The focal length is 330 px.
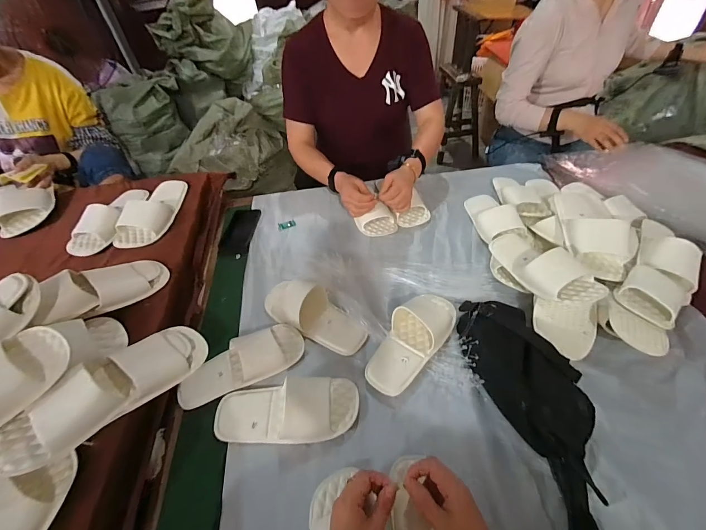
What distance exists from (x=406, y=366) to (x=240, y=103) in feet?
5.566

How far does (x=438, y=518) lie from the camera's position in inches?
14.90

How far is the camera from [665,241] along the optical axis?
68.2cm

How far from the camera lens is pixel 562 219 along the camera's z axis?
0.716m

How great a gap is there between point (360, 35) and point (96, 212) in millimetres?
784

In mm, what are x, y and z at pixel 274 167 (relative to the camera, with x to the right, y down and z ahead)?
(-402, -499, 1670)

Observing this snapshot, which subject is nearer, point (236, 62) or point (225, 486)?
point (225, 486)

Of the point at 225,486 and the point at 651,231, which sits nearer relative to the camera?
the point at 225,486

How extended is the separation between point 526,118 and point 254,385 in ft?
3.645

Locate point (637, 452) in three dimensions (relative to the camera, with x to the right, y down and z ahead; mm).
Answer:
(406, 268, 468)

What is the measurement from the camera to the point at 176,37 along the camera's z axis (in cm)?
208.3

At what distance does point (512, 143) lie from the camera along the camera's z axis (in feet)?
4.023

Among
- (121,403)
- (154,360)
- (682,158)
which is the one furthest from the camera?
(682,158)

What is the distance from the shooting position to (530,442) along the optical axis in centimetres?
47.9

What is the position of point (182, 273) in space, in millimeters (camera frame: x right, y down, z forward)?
(-351, 18, 675)

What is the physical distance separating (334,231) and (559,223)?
51.8 cm

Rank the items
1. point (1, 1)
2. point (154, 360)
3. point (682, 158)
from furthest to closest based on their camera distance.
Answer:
point (1, 1)
point (682, 158)
point (154, 360)

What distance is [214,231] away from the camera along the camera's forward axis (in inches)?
34.83

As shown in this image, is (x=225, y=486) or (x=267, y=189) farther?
(x=267, y=189)

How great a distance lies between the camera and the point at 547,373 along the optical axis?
497mm

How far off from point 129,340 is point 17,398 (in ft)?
0.512

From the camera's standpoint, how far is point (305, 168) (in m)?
0.950

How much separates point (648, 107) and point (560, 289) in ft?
4.404
